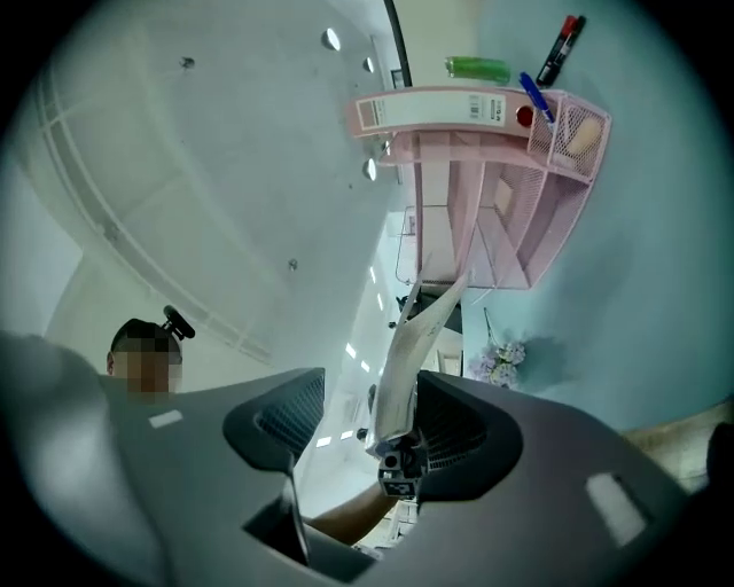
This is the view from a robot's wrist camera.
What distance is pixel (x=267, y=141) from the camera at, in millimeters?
2237 mm
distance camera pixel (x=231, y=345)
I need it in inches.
80.0 in
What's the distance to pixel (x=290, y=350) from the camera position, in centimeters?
276.4 cm
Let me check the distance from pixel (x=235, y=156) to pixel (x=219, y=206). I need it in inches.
34.0 in
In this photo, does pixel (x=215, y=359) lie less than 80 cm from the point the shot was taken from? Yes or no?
No
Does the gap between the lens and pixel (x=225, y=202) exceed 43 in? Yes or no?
Yes
